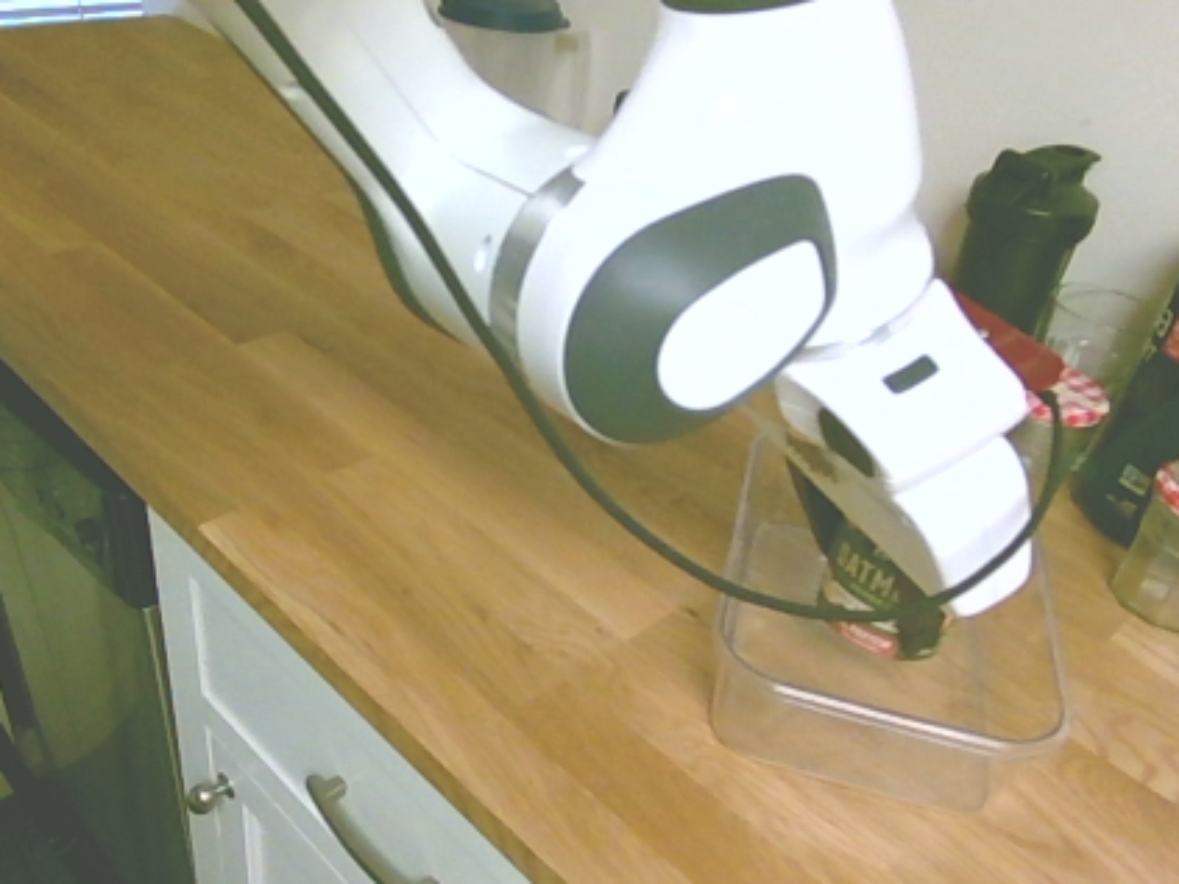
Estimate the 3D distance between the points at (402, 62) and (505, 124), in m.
0.05
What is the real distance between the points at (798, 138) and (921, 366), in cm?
11.0
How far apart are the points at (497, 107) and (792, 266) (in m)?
0.14
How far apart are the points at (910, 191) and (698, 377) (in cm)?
10.8
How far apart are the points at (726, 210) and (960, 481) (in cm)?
15.1
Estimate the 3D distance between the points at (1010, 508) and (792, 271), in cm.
14.2
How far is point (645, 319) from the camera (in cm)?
34.7
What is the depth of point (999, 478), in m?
0.42
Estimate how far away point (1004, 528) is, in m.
0.43
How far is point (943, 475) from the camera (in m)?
0.42
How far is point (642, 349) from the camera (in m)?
0.35
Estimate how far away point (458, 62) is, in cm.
40.9
